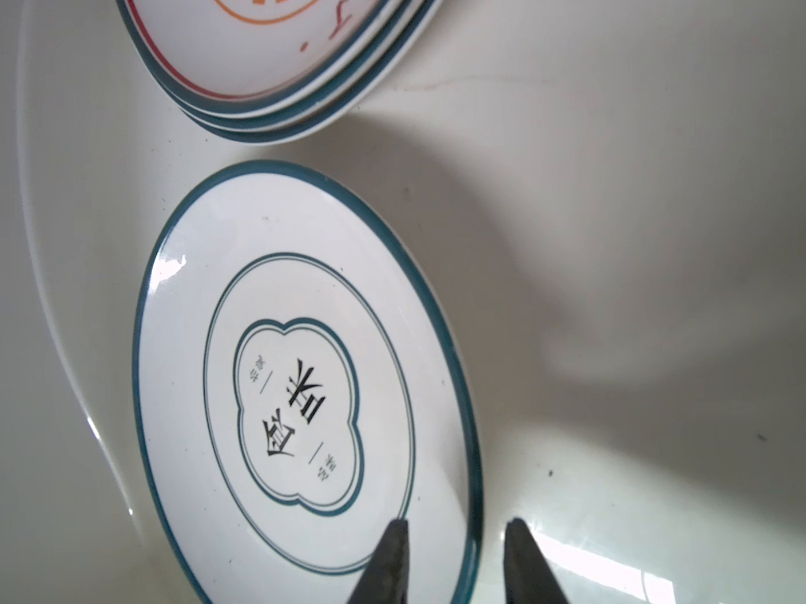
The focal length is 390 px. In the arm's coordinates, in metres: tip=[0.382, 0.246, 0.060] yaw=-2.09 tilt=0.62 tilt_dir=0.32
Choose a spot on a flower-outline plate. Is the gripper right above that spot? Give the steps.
Flower-outline plate: pixel (296, 398)
Going straight down, the gripper lands at: (469, 517)
Gap right in the image: about -0.077 m
Gap up in the image: about 0.019 m
Image right, in the arm's axes = (cos(yaw), sin(yaw)) = (cos(-2.09), sin(-2.09)) = (-0.496, -0.868)
Image up, in the arm's axes = (-sin(yaw), cos(yaw)) = (0.868, -0.496)
Move = gap right * image right + gap up * image up = -0.077 * (-0.496, -0.868) + 0.019 * (0.868, -0.496) = (0.055, 0.057) m
New position = tip + move = (0.382, 0.246) + (0.055, 0.057) = (0.437, 0.303) m
Distance to move = sqrt(0.055^2 + 0.057^2) = 0.079 m
Lined up (within 0.02 m)? 0.079 >= 0.02, so no
